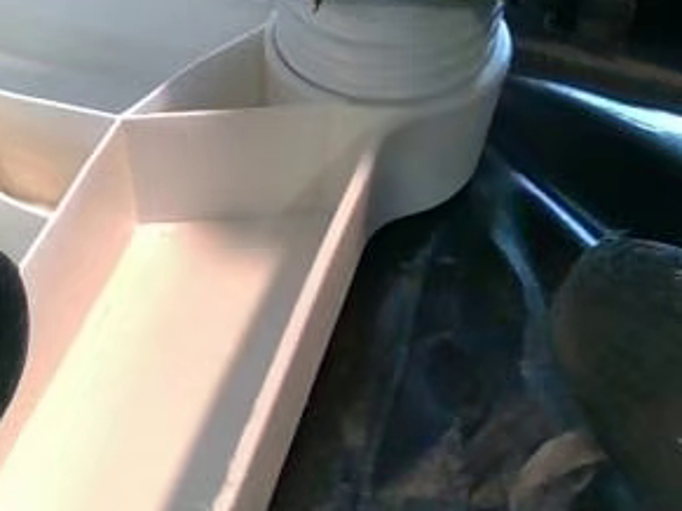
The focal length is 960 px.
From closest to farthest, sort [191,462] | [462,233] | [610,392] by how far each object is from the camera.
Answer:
[610,392] → [191,462] → [462,233]

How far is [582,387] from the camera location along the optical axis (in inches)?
4.00

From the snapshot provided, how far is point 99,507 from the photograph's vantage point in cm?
15.1

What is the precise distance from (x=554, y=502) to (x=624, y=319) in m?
0.075

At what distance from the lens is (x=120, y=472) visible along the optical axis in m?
0.155

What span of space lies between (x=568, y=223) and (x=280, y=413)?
8.1 centimetres

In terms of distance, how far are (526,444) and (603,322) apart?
0.250 feet

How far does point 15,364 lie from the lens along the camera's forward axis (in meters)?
0.095

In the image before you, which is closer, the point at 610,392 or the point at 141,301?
the point at 610,392

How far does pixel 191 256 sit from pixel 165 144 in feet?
0.077

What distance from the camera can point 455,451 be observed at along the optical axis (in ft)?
0.549

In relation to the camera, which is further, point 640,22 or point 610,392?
point 640,22

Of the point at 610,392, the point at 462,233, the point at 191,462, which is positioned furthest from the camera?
the point at 462,233

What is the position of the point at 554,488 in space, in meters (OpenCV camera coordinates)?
(0.034, 0.038, 0.162)

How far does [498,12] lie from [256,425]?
8.9cm

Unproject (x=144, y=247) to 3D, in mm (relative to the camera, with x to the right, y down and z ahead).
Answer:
(-40, -1, 189)

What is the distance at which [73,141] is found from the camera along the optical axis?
0.587 feet

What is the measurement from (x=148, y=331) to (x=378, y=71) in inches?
2.51

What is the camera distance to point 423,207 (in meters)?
0.201

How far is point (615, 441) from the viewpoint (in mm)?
97

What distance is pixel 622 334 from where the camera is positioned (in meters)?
0.094

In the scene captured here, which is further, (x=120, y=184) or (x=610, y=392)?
(x=120, y=184)

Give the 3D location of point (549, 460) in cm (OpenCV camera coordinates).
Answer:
(3.4, 3.4, 16.5)
